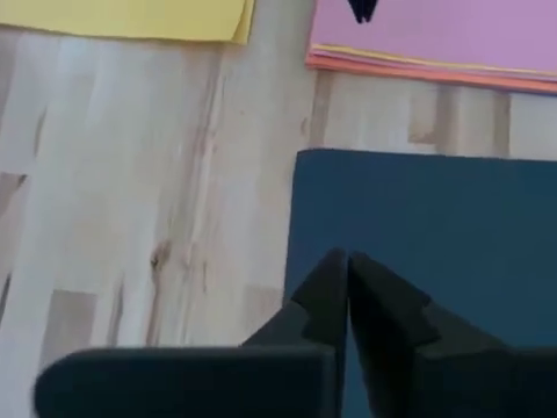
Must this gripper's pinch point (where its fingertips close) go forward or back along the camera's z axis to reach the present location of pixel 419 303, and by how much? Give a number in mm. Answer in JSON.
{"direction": "back", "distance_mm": 38}

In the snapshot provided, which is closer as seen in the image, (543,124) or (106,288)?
(543,124)

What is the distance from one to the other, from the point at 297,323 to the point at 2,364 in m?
0.408

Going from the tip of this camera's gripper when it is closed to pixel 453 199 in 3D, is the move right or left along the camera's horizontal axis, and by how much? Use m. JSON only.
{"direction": "right", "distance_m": 0.129}

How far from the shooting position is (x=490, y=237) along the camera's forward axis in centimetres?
29.9

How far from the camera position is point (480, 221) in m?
0.302

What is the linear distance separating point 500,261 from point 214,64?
0.314 metres

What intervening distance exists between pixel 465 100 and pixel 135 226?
0.320 metres

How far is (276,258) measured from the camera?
1.081 feet

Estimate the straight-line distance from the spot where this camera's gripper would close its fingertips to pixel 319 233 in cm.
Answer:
21.8

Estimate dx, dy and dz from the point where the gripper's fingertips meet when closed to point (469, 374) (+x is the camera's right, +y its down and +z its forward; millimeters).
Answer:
(1, 0, -67)

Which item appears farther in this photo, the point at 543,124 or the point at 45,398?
the point at 543,124

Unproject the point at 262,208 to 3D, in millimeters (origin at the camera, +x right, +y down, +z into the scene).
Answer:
(-13, 0, 338)

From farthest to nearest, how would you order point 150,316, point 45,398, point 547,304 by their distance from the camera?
point 150,316, point 547,304, point 45,398

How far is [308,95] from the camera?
34.5 centimetres

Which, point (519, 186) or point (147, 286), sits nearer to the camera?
point (519, 186)

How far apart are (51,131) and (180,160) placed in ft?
0.450

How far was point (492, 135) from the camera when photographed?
0.310 metres

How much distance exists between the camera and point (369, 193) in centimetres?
32.2

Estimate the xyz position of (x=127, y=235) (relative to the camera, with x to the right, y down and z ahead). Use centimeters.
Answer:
(-13.8, 2.4, 35.8)

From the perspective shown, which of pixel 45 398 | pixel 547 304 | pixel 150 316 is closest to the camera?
pixel 45 398

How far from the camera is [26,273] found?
37.0 cm

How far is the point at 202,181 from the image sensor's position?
35.2 centimetres

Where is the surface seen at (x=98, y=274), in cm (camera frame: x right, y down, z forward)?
(-16.3, 6.0, 35.8)

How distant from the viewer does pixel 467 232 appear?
303 mm

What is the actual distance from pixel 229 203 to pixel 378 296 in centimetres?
28.0

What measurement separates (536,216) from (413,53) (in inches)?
6.98
